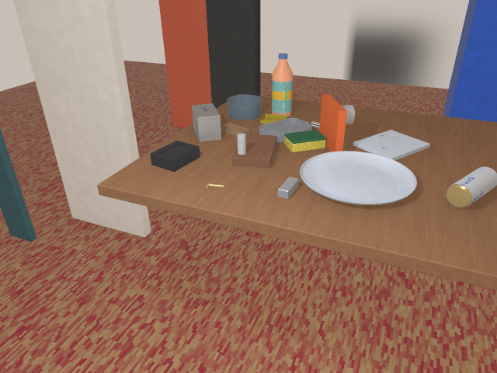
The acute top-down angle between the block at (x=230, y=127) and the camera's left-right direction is 46 degrees.
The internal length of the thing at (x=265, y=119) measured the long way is 7.8 cm.
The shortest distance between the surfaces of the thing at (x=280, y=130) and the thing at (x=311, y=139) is 1.5 cm.
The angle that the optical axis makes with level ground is 29 degrees.
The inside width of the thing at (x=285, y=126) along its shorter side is 9.6 cm.
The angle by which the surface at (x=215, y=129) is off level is 90 degrees.
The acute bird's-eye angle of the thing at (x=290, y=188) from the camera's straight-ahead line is 27 degrees.
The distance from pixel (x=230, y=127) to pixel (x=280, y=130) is 15.8 cm.
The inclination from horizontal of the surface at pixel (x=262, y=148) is 0 degrees.
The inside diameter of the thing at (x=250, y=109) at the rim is 11.0 cm.
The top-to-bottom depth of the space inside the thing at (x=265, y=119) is 1.1 cm.
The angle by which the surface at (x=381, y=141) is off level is 5 degrees.
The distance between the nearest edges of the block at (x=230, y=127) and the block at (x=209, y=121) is 1.7 cm.
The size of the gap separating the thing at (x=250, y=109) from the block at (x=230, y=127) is 7.9 cm.
